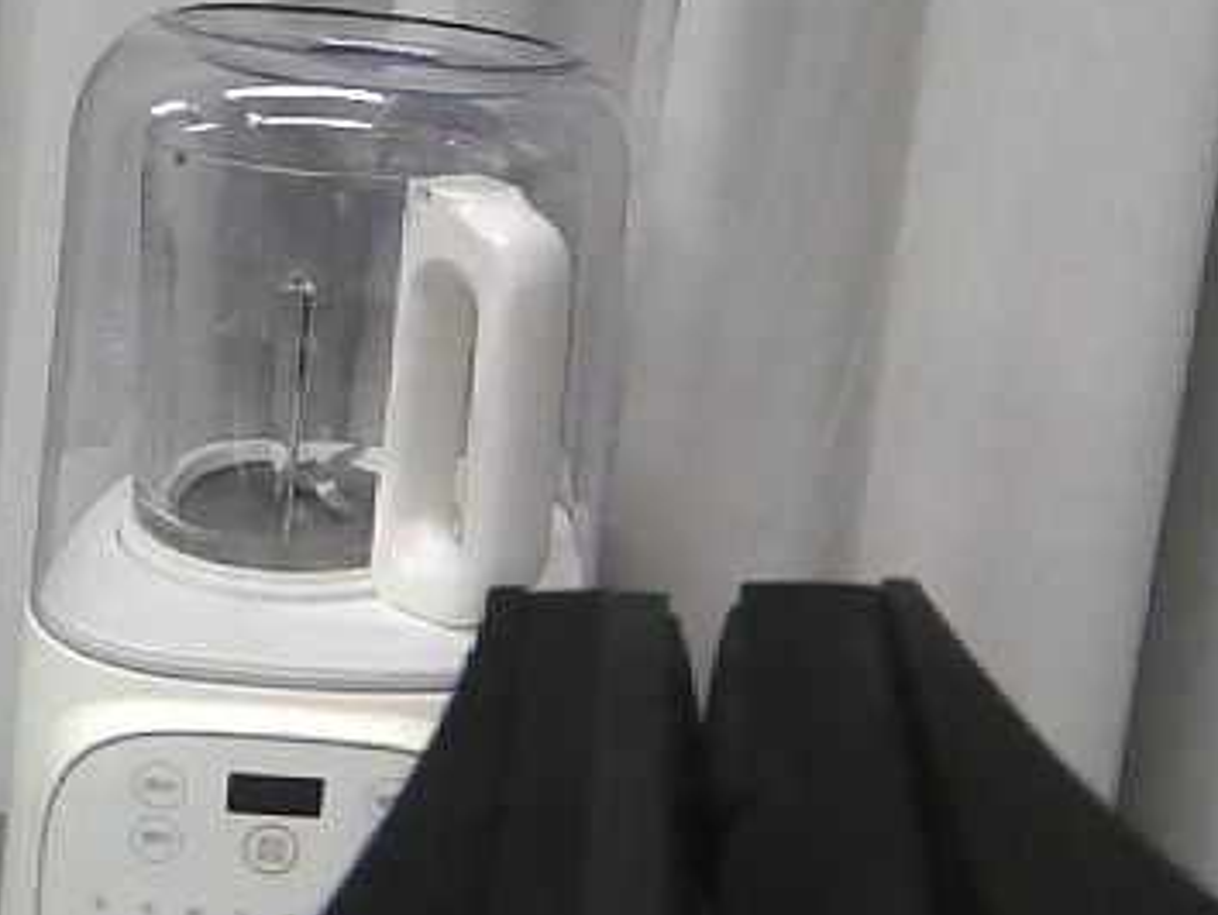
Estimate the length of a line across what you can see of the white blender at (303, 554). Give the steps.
Actual size ~ 20.3 cm
Edges: (38, 529), (589, 582)
Apparent size = sqrt((589 - 38)**2 + (582 - 529)**2) = 554 px
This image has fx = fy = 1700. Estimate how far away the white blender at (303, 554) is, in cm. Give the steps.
Distance = focal length * actual size / apparent size = 1700 * 20.3 / 554 = 62.3 cm
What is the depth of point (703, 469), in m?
0.74
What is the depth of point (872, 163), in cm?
73.6
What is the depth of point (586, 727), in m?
0.09
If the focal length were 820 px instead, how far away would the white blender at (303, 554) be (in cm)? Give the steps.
Distance = focal length * actual size / apparent size = 820 * 20.3 / 554 = 30.0 cm
